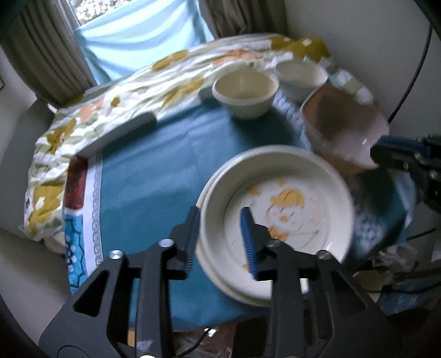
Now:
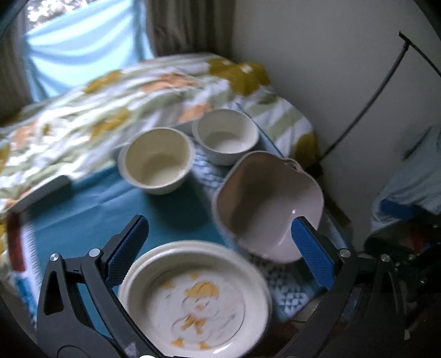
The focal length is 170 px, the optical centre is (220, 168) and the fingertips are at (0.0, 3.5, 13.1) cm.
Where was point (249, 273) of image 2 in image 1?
[333, 175]
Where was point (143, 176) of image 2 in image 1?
[233, 97]
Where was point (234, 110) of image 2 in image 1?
[304, 62]
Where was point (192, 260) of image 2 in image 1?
[278, 163]
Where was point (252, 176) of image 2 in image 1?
[327, 111]
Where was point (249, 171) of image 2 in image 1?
[324, 104]
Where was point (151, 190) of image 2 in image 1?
[239, 112]
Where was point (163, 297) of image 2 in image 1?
[247, 205]
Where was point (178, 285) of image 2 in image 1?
[264, 192]
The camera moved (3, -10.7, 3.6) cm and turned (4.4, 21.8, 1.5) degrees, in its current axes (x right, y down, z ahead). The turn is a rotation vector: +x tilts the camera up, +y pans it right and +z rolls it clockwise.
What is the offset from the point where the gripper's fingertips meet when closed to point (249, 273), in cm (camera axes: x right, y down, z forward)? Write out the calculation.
Match in image 1: (333, 175)
Lens distortion: too large to triangulate
Depth ≈ 18.6 cm
Right of the camera ≈ 3.7 cm
Down from the camera ≈ 13.5 cm
Offset = (right, down, depth) - fingertips = (3.7, 13.5, 18.6) - (0.0, 3.5, 13.1) = (3.7, 10.0, 5.5) cm
Would the fingertips close on that exact spot? no
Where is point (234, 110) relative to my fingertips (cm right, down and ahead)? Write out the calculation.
Match in image 1: (304, 62)
Lens distortion: too large to triangulate
Depth ≈ 31.9 cm
Right of the camera ≈ 2.7 cm
Down from the camera ≈ -11.3 cm
Offset = (right, down, depth) - fingertips = (2.7, -11.3, 31.9) - (0.0, 3.5, 13.1) = (2.7, -14.8, 18.8) cm
Would the fingertips close on that exact spot? no
